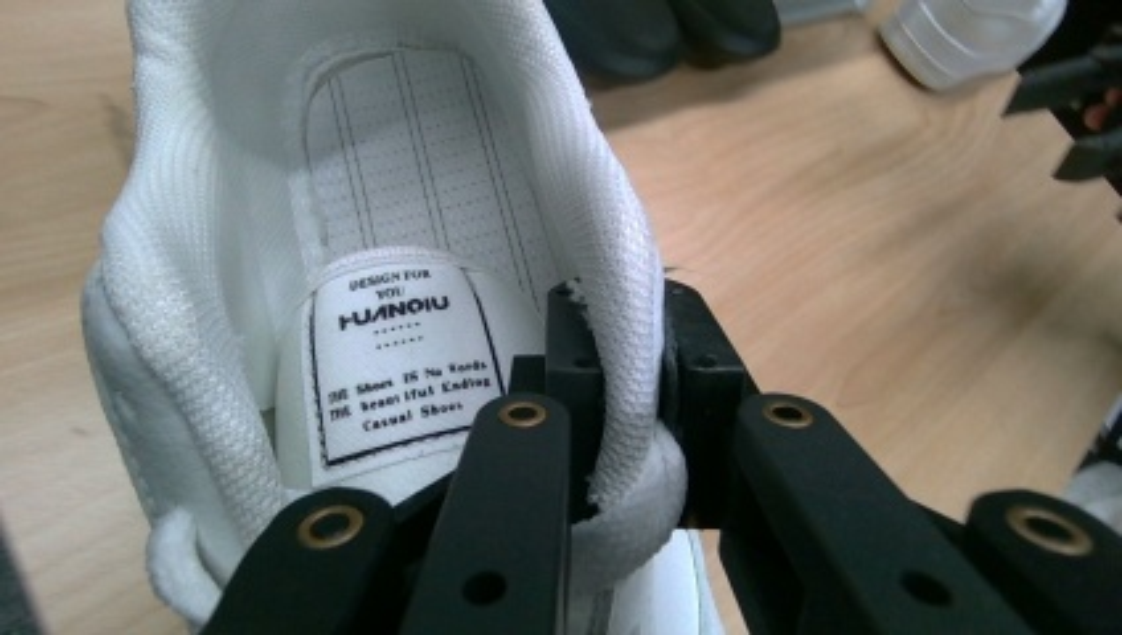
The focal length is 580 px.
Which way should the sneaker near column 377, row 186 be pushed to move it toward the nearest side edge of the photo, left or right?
Left

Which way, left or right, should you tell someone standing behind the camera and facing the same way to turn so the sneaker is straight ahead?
Left

